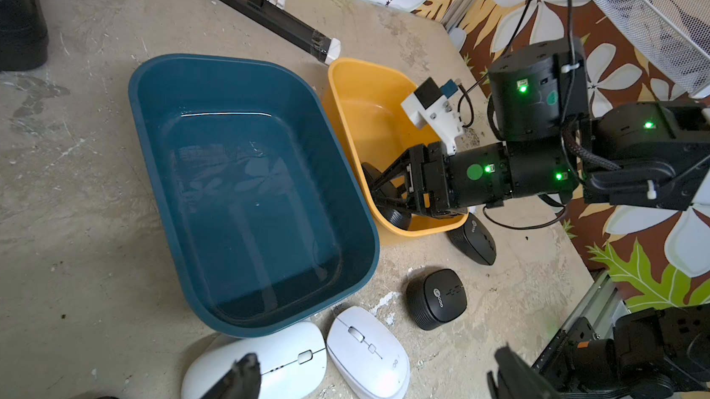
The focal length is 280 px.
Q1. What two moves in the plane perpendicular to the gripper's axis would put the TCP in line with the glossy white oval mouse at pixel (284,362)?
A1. left 80 millimetres and down 120 millimetres

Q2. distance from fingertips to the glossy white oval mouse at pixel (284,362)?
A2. around 169 millimetres

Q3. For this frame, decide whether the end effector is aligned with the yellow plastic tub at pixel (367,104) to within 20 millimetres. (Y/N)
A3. N

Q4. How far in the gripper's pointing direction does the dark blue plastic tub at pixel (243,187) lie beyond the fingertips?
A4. around 213 millimetres

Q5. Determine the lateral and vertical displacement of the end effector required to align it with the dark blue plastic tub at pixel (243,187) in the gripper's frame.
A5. left 147 millimetres and down 29 millimetres

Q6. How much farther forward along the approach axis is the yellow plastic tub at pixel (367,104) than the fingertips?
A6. around 411 millimetres

